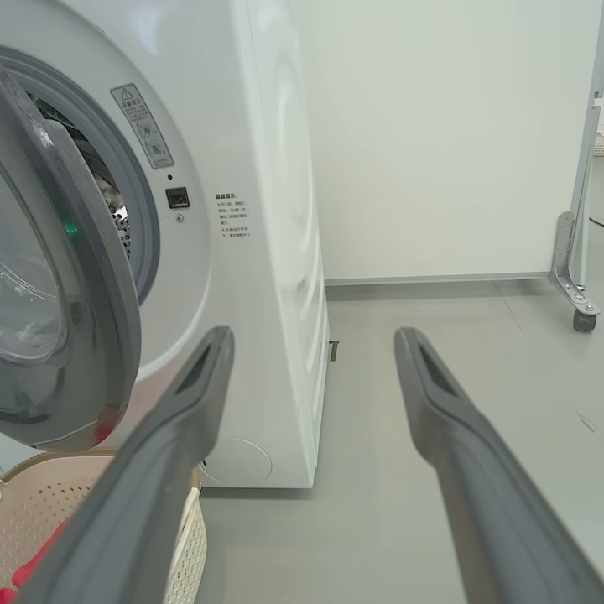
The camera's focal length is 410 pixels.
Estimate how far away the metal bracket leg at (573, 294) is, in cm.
97.0
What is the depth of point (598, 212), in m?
1.57
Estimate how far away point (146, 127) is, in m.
0.39
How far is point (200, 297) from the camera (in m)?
0.47
